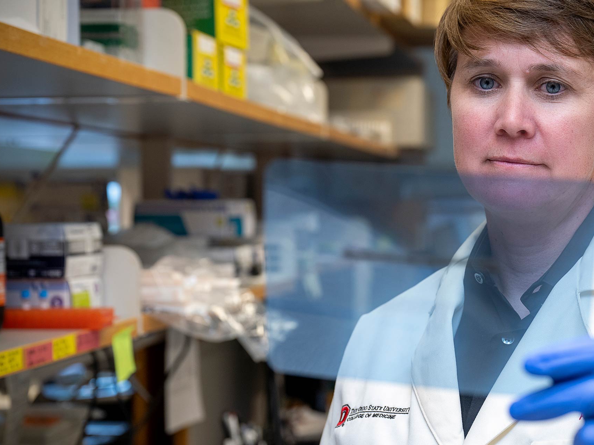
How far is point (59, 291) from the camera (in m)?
1.171
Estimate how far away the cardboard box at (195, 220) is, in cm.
184.7
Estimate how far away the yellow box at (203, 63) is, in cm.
143.0
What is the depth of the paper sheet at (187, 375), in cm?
197.0
